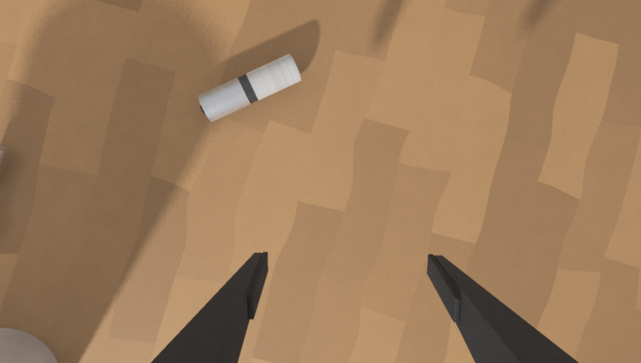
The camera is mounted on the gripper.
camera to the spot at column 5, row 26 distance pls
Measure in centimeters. The depth is 21.0 centimeters.
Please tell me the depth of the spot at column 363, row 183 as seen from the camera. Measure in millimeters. I'd say 228 millimeters.
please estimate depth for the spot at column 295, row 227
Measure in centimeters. About 22.6 centimeters.
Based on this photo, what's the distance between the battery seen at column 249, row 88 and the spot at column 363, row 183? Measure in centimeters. 7.6 centimeters
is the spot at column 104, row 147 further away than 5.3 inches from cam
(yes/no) yes
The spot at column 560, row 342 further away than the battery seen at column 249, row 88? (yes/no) yes
